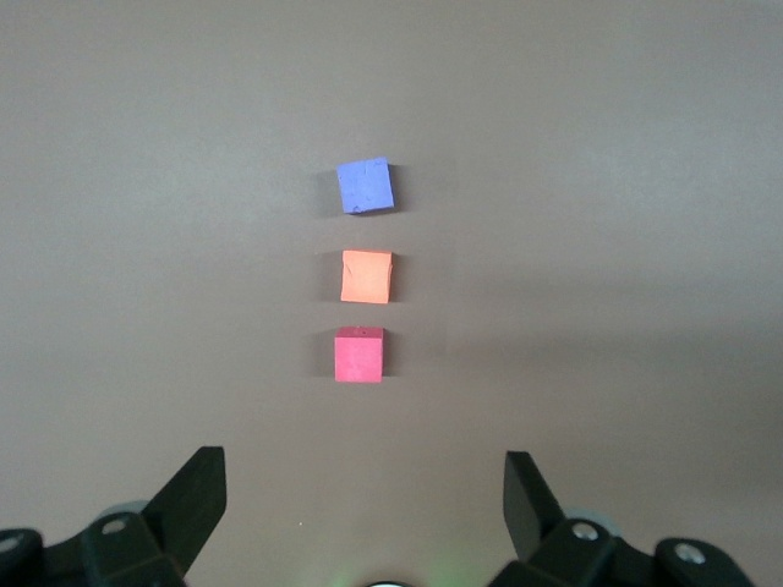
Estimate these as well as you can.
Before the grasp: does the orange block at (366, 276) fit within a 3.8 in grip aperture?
yes
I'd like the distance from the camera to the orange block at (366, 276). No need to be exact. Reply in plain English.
The distance between the lens and the orange block at (366, 276) is 24 in.
